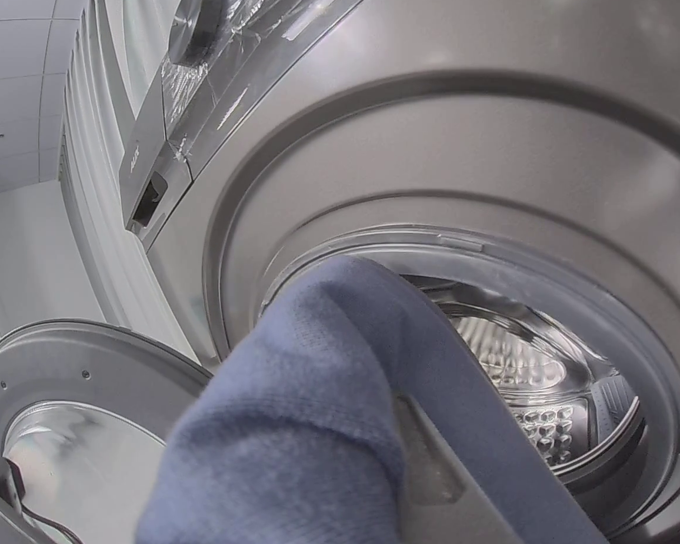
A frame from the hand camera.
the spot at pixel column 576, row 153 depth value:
86 millimeters
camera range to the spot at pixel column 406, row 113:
117 millimeters
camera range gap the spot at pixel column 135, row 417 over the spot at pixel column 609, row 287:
177 millimeters
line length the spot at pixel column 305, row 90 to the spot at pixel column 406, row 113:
54 millimeters
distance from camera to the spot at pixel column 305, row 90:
134 millimeters
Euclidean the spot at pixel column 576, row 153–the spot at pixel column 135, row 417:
403 millimeters
